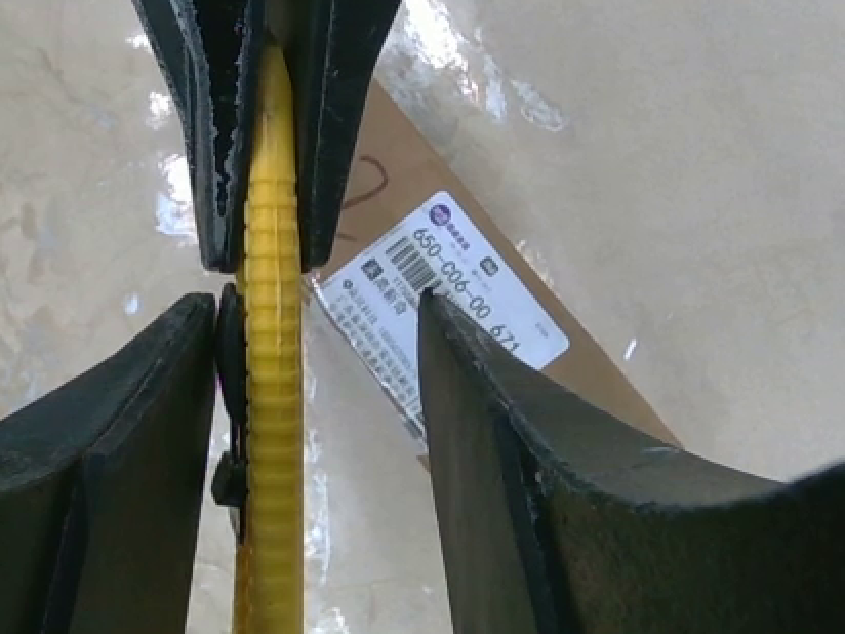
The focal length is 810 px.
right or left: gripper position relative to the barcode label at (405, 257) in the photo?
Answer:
Left
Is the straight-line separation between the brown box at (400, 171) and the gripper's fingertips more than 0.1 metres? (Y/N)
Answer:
Y
